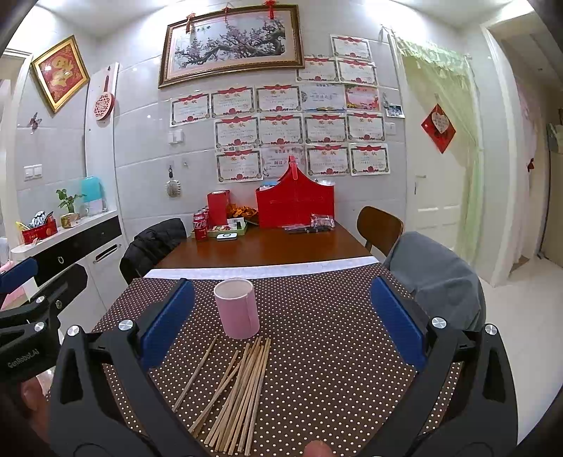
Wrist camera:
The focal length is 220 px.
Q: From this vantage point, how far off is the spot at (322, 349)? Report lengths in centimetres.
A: 35.4
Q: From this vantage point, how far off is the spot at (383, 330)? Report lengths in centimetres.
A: 37.3
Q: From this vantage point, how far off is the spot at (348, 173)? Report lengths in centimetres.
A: 129.5
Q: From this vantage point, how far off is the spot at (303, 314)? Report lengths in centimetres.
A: 46.7
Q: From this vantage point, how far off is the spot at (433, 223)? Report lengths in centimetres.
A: 151.6
